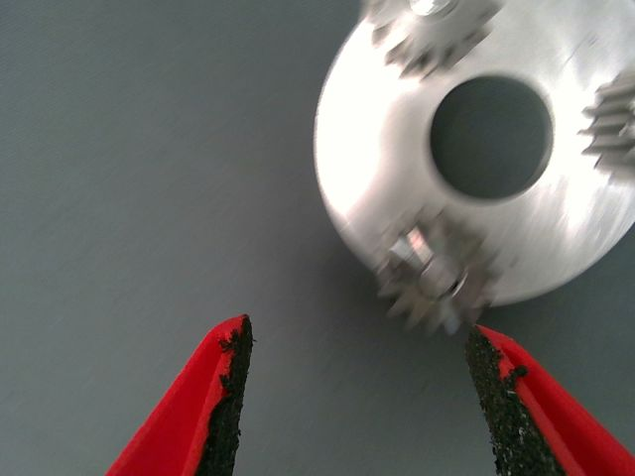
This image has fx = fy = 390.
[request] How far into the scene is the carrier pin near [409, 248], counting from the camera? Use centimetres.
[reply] 15.1
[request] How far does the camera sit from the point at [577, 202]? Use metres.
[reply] 0.145
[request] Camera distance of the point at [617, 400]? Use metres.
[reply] 0.171
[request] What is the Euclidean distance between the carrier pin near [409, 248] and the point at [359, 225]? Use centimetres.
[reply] 2.1
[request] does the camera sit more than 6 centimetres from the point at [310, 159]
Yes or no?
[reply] Yes.
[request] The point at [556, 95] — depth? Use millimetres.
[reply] 139
